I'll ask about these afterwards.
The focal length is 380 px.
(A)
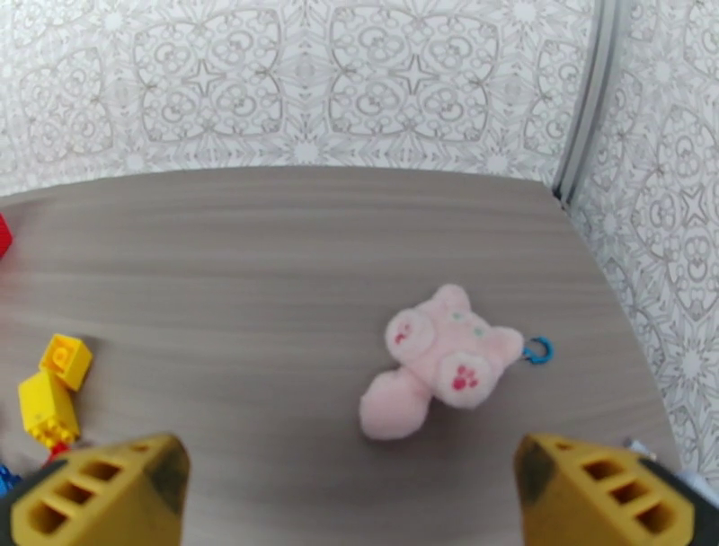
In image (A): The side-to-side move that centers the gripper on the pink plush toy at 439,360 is 4.3 centimeters to the right.
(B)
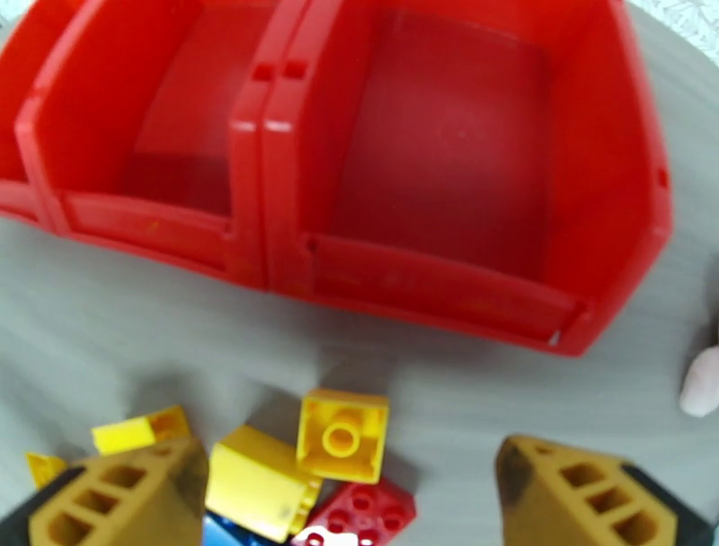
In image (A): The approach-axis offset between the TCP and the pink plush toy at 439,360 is 9.4 centimeters.
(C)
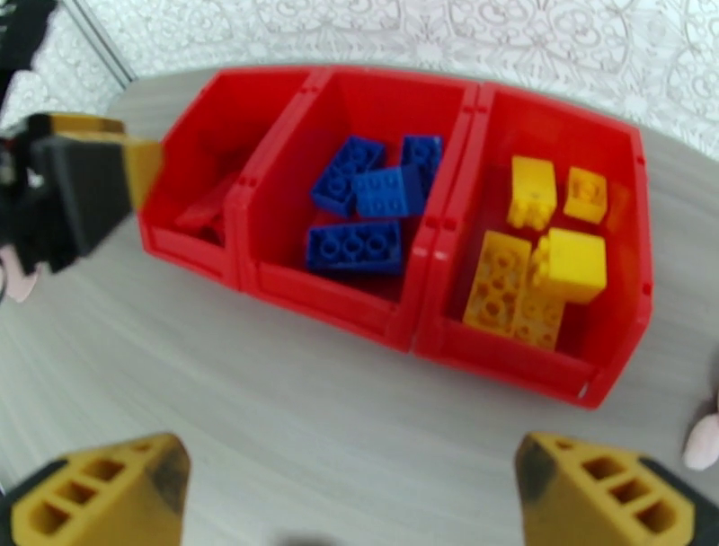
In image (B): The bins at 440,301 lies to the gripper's right.
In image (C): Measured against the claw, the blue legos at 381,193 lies right.
